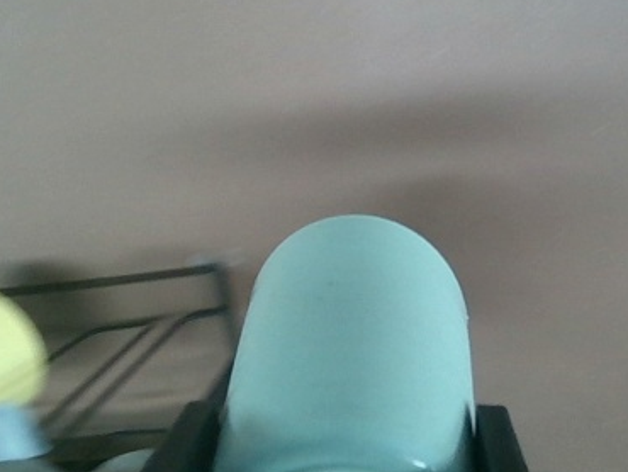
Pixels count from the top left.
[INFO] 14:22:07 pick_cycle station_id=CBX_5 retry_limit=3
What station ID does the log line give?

The station ID is CBX_5.

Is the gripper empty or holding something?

Holding something

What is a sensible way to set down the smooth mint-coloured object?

Lower it slowly and let go only once it is resting steadily.

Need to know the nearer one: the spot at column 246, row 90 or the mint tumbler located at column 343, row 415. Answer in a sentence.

Depth-wise, of the spot at column 246, row 90 and the mint tumbler located at column 343, row 415, the nearer is the mint tumbler located at column 343, row 415.

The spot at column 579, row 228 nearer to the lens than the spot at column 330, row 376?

No.

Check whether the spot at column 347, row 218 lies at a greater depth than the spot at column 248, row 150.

No.

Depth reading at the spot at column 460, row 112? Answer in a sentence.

The distance between the camera and the spot at column 460, row 112 comes out to 35.6 centimetres.

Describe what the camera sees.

A smooth mint-coloured object, rounded at the far end, sits between two dark gripper fingers at the bottom of the view. To the left is a dark wire rack, with a blurry yellow-green shape and a light blue one near it. The background is a plain greyish-brown surface with soft shadows.

